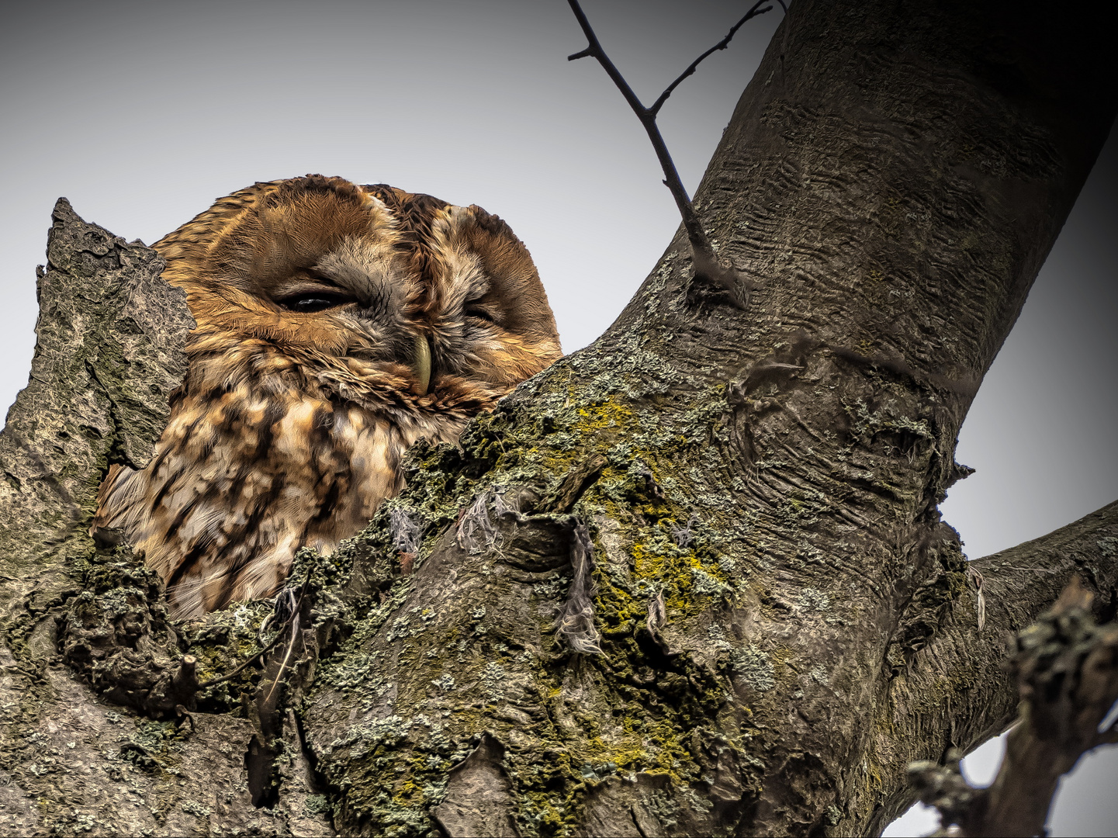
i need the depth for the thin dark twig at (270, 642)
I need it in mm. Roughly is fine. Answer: 418 mm
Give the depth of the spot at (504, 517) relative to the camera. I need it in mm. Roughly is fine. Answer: 426 mm
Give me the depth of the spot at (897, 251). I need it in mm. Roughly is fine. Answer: 465 mm
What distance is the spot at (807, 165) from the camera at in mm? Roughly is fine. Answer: 484 mm
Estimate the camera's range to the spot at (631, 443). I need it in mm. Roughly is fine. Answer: 441 mm
